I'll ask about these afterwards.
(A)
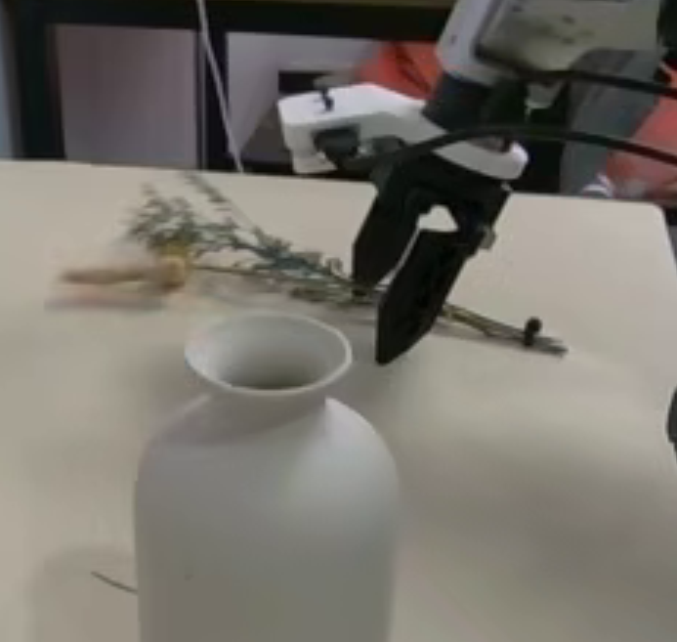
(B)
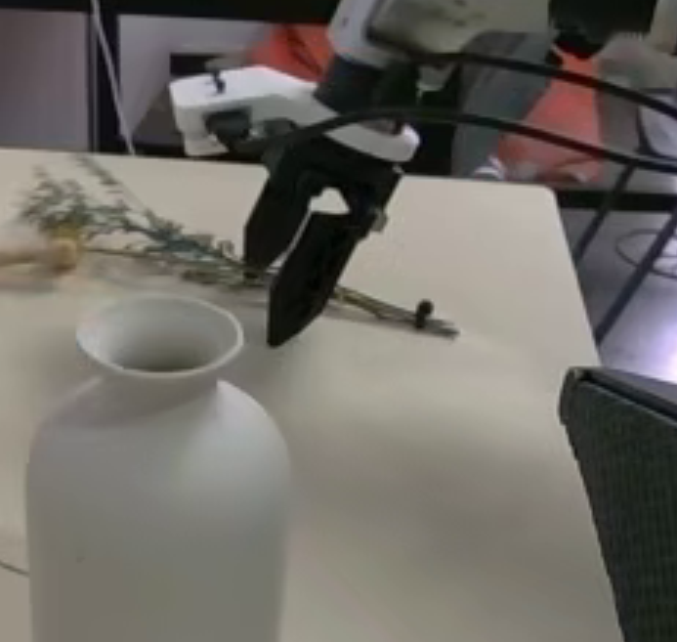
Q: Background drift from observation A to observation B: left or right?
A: left
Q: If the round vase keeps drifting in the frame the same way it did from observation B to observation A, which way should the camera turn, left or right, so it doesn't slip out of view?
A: right
